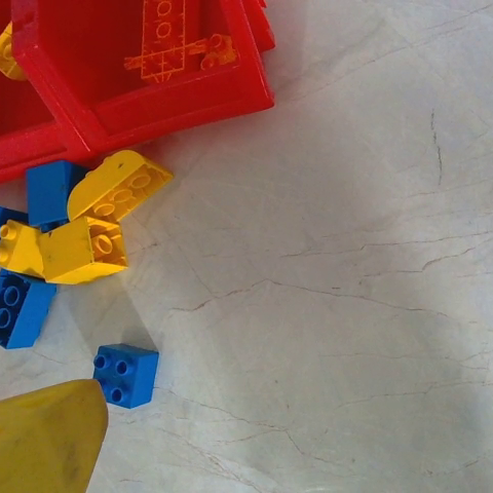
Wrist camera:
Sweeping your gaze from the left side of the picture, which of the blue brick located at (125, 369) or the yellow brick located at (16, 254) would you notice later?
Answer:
the blue brick
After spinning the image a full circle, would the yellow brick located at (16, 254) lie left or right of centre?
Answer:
left
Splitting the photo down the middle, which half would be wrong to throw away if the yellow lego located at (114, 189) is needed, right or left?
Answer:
left
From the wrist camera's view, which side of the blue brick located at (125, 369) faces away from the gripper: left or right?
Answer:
left
